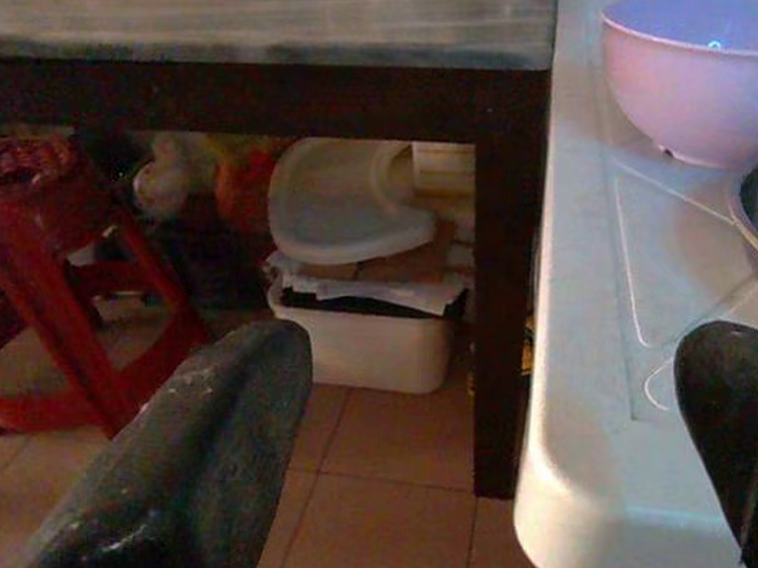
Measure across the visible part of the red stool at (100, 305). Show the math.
Real span ≈ 40.3 cm
Edge pixels: (100, 177), (100, 424)
Span in the image = 424 − 177 = 247 px
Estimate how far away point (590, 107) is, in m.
0.358
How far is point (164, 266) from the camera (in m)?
1.044
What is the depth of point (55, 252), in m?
0.836
